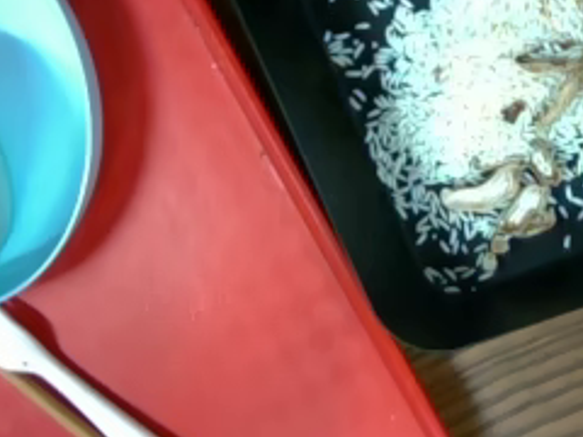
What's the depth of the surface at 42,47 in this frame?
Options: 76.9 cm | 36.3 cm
36.3 cm
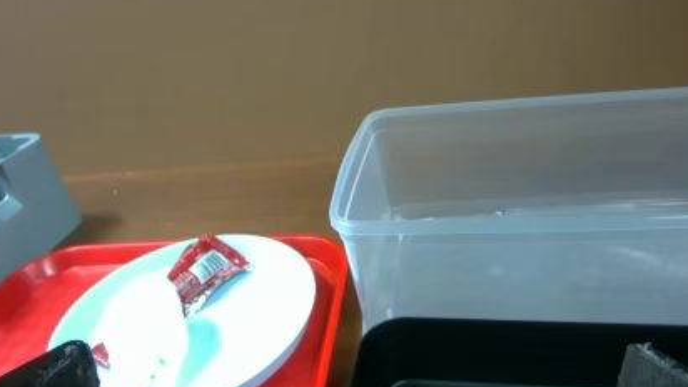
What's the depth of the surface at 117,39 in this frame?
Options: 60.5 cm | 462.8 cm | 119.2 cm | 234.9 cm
60.5 cm
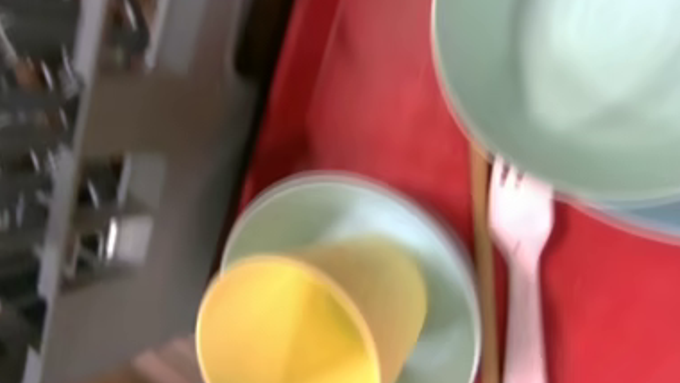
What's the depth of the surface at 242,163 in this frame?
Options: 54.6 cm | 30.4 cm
30.4 cm
